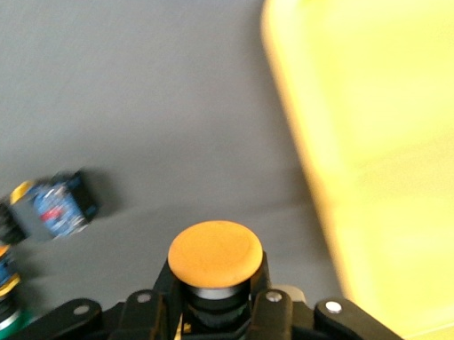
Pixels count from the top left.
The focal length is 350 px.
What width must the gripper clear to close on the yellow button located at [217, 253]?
around 36 mm
